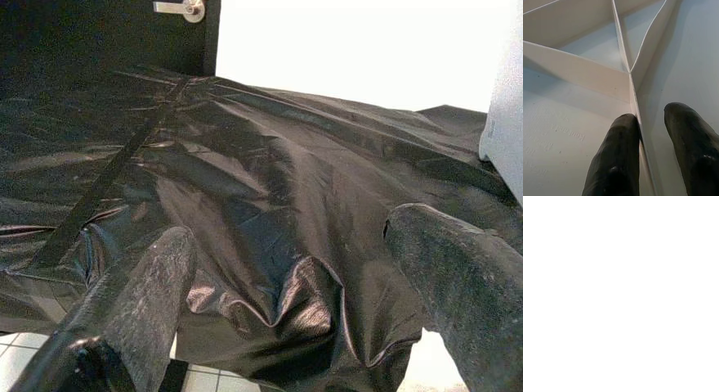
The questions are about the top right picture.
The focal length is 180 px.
1. What's the camera depth reading for the point at (578, 158)?
Somewhere near 10.7 cm.
2. Please give distance of the point at (557, 9) from the point at (578, 158).
It comes to 12.1 cm.
3. From this vantage point, how far off is the point at (557, 9)?
15.3 cm or so.
4. From where the camera stands, is the point at (707, 139) or the point at (589, 110) closer?
The point at (707, 139), it seems.
5. Depth estimate for the point at (546, 168), please.
It's about 10.7 cm away.
6. please estimate depth for the point at (567, 162)
Close to 10.7 cm.
7. How far away does the point at (537, 144) sit from the point where this was shot?
The camera is 11.6 cm from the point at (537, 144).
